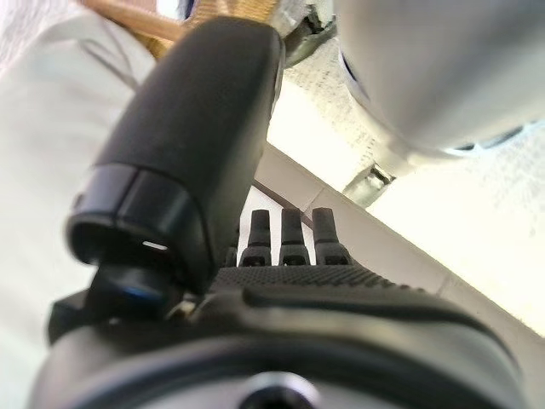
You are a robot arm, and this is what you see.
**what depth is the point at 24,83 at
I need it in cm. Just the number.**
44

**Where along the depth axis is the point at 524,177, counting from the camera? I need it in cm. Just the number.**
54

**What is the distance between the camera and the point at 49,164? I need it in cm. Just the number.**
40

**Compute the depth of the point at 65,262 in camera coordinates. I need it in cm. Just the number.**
36

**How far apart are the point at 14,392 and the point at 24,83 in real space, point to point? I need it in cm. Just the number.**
49

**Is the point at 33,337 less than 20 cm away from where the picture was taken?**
No.

